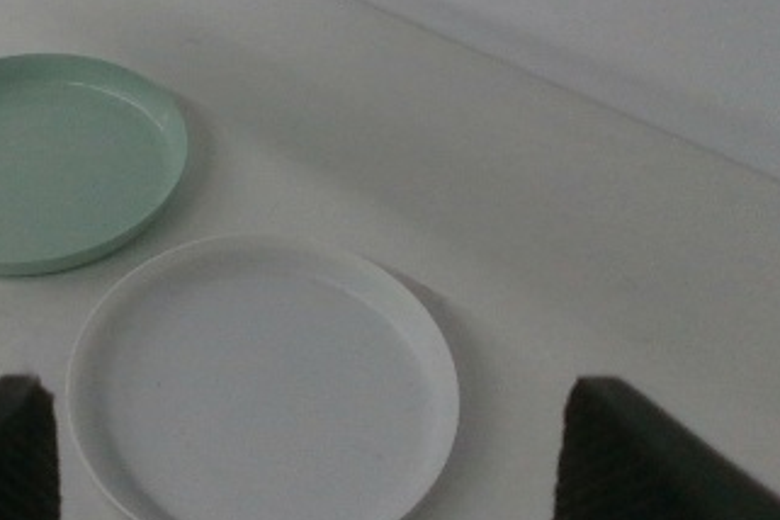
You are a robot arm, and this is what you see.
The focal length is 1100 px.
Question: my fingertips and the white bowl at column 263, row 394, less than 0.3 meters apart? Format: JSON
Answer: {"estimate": false}

